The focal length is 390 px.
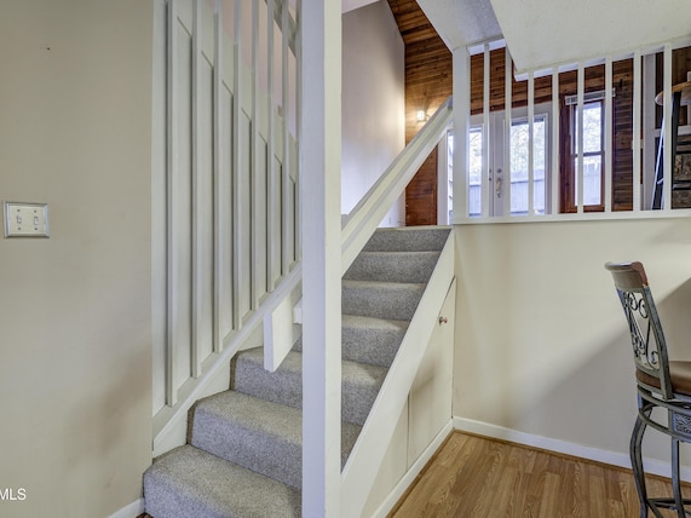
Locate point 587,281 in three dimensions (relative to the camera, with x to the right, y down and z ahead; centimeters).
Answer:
(122, 11, 197)

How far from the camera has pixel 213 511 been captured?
4.49ft

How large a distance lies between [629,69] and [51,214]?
16.7 ft

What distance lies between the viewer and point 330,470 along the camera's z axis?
1193 millimetres

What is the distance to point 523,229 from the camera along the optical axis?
6.99 ft

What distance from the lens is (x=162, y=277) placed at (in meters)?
1.83

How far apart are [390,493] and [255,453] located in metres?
0.59

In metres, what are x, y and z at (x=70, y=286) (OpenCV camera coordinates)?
(-0.99, 0.10, 1.43)

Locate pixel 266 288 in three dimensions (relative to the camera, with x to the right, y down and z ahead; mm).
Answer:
(-472, 178, 2367)

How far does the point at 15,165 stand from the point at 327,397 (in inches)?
49.3

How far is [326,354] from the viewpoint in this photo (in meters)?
1.13

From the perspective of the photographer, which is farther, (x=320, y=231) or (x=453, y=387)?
(x=453, y=387)

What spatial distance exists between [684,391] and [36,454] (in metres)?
2.07

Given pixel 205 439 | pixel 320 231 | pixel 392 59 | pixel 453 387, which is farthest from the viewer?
pixel 392 59

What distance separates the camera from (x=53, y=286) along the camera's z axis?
139cm

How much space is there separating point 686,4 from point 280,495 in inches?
97.8

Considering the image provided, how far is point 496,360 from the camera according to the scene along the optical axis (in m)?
2.20

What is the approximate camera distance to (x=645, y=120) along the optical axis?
3.65 meters

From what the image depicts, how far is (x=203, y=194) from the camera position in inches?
79.0

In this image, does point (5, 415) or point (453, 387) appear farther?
point (453, 387)

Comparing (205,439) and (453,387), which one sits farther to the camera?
(453,387)

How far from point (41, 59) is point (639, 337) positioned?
2.20 metres

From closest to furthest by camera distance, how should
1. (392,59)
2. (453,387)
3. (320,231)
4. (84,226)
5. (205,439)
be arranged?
(320,231) < (84,226) < (205,439) < (453,387) < (392,59)
